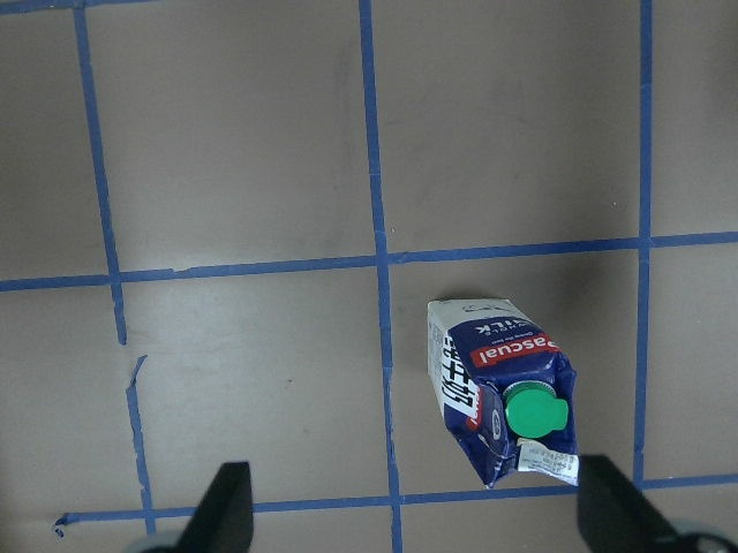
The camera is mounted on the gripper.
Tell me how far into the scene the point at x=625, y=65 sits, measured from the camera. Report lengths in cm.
Depth: 45.5 cm.
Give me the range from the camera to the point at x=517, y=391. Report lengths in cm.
31.1 cm or so.
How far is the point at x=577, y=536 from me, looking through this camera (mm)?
533 mm.
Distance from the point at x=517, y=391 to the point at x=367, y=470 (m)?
Straight line: 0.260 m.
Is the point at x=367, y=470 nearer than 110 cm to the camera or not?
Yes.
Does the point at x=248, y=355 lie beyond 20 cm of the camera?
Yes.
